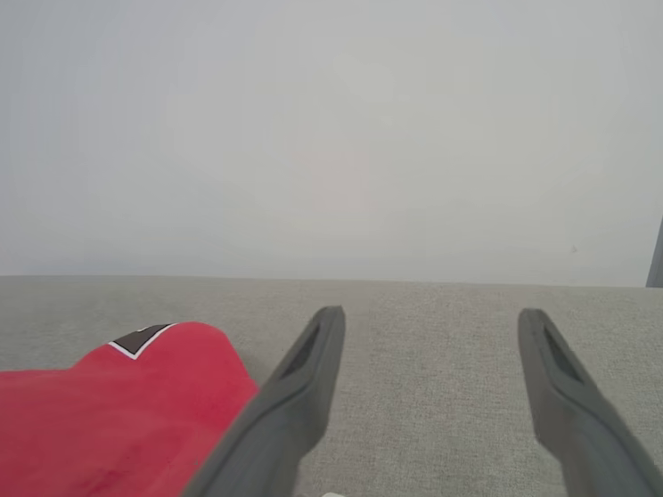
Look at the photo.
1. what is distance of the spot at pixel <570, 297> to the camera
It's 36.2 centimeters away.
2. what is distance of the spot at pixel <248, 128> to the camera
It's 55.9 centimeters away.
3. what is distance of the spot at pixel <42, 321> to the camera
It's 47.7 centimeters away.
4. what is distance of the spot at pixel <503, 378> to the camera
It's 28.9 centimeters away.
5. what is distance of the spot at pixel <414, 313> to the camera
It's 37.4 centimeters away.
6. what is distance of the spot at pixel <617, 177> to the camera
It's 47.2 centimeters away.
